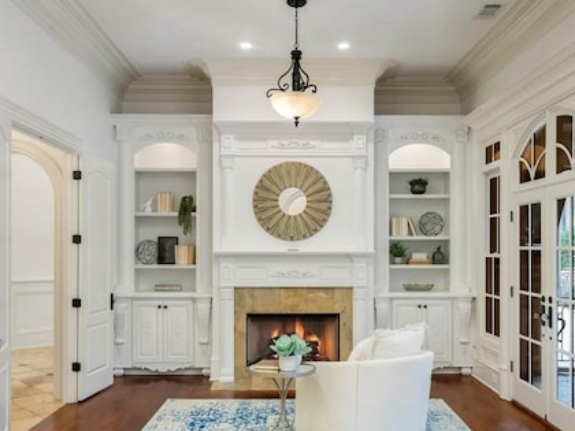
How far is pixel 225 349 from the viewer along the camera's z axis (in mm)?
6227

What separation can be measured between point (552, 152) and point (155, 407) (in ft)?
13.8

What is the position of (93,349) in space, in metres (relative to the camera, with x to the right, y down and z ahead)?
(-1.99, 1.38, 5.72)

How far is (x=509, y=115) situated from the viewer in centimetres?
544

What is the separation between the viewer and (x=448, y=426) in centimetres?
454

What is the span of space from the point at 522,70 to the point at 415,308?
9.23 ft

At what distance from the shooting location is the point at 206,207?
6601mm

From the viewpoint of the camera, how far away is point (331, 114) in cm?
626

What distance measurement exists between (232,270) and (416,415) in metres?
2.79

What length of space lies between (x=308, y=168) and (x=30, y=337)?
5132 millimetres

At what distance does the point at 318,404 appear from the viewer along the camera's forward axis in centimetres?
410

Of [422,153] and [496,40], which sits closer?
[496,40]

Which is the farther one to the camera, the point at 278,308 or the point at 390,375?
the point at 278,308

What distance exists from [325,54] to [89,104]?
2.51 m

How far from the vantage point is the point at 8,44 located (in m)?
4.15

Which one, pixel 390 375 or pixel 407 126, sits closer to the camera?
pixel 390 375

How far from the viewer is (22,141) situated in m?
5.62

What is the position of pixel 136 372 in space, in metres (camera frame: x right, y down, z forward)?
(-1.78, 1.85, 6.50)

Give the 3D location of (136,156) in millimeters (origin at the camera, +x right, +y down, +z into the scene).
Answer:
(-1797, -695, 6704)

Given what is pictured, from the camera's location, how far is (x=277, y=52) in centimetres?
596

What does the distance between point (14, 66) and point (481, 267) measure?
196 inches

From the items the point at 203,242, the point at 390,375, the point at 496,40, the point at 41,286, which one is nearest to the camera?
the point at 390,375

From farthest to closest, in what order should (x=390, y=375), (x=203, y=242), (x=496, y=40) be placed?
(x=203, y=242) → (x=496, y=40) → (x=390, y=375)
